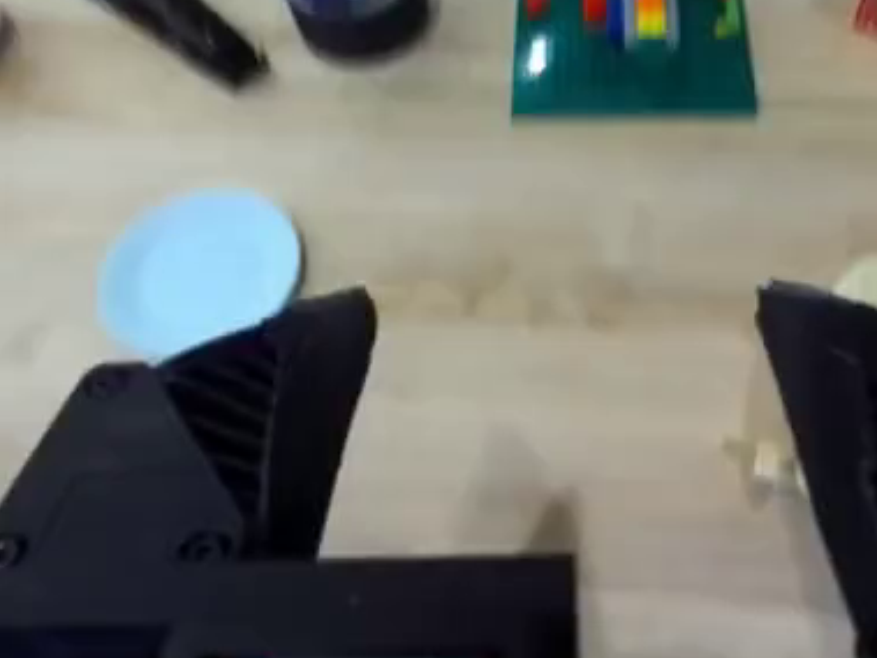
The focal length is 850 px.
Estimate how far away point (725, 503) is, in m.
0.42
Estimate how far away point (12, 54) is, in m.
0.60
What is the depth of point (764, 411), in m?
0.44
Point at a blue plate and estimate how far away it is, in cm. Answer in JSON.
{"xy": [204, 265], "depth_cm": 49.7}
